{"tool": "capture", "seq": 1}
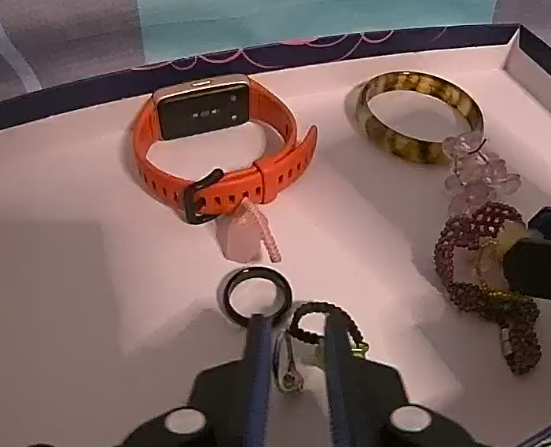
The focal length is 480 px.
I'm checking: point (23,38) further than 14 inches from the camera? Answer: No
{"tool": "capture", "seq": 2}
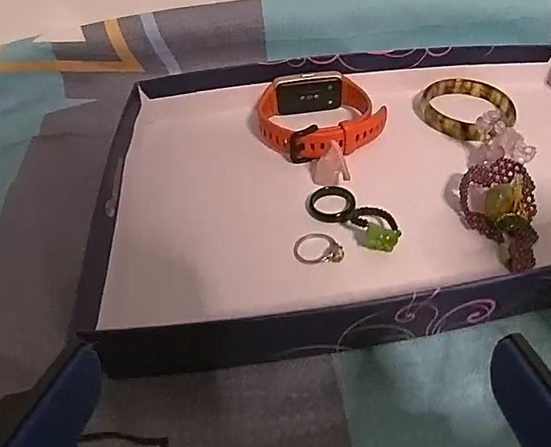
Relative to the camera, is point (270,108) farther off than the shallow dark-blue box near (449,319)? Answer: Yes
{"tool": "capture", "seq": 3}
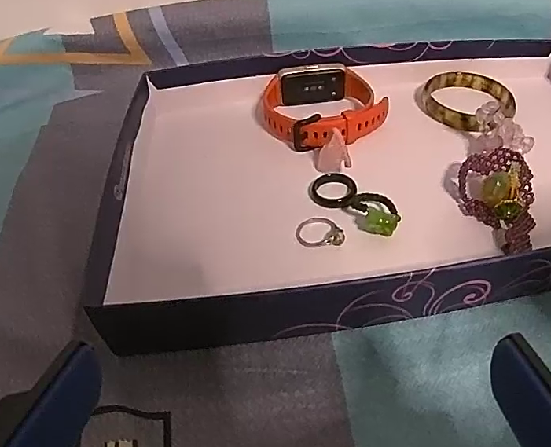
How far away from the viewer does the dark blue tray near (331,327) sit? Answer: Around 7.0 inches
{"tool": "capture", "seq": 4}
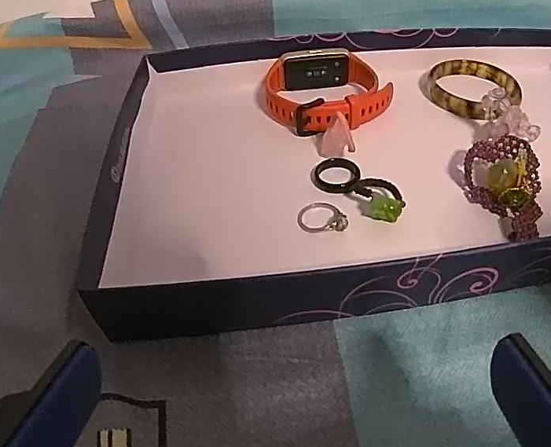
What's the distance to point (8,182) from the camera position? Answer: Around 10.0 inches
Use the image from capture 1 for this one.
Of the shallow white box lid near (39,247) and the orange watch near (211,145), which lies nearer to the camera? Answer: The shallow white box lid
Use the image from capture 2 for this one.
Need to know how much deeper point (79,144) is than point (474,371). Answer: Around 5.0 inches
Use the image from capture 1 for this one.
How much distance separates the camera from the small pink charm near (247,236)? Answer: Around 6.5 inches
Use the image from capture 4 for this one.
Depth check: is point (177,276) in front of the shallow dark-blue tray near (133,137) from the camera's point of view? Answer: Yes
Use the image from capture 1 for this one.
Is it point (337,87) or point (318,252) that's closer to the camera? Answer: Point (318,252)
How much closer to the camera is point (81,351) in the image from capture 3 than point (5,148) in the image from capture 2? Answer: 7.9 inches
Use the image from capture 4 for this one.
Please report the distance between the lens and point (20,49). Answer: Around 13.6 inches
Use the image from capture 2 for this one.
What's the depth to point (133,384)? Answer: Around 6.8 inches
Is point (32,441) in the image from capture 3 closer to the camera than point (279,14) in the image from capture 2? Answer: Yes
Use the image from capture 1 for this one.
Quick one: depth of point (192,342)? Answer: Around 5.8 inches
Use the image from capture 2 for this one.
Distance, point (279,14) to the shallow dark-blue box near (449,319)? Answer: Around 10.6 inches
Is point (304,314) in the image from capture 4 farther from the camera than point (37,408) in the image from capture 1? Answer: Yes
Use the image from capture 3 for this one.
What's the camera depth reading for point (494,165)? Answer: Around 8.9 inches
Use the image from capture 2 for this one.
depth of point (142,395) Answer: Around 6.7 inches
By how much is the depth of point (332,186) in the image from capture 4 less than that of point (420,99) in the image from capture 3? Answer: 2.6 inches
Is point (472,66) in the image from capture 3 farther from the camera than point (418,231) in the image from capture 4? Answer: Yes
